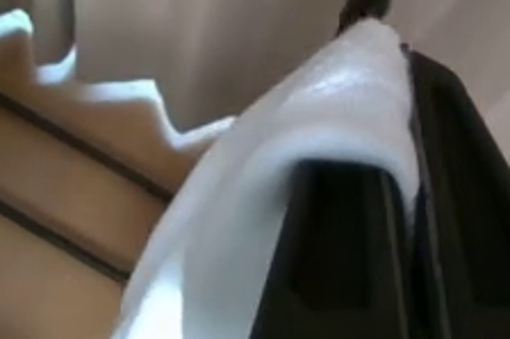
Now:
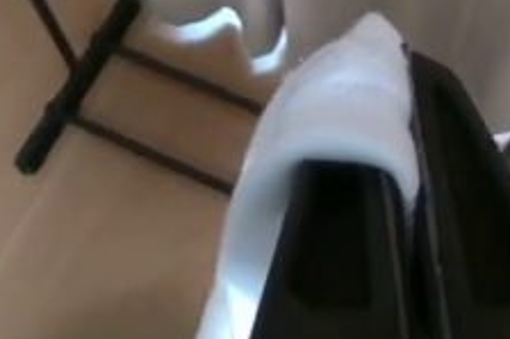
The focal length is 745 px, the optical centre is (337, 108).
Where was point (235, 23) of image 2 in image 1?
[26, 27]
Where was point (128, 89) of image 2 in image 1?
out of view
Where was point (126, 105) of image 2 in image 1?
out of view
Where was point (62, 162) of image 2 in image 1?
out of view
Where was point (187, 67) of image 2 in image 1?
out of view
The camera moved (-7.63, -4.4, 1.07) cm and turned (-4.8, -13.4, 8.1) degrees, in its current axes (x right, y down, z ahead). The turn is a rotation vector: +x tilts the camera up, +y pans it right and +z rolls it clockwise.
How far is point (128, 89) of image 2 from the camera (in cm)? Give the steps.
Same point in image 1: out of view, so can't triangulate
Estimated depth ≈ 144.2 cm
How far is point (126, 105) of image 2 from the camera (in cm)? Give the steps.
Same point in image 1: out of view, so can't triangulate
Estimated depth ≈ 142.8 cm
